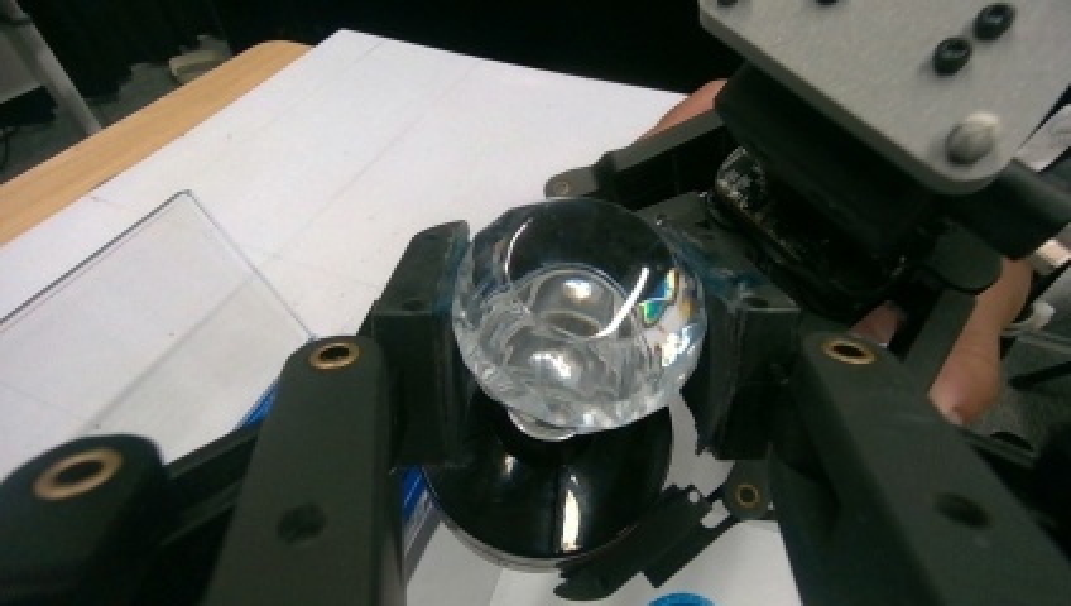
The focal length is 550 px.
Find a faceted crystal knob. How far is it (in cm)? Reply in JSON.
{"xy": [577, 304], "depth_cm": 9.0}
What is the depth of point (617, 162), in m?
0.154
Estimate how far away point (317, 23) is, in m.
1.011
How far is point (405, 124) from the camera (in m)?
0.415
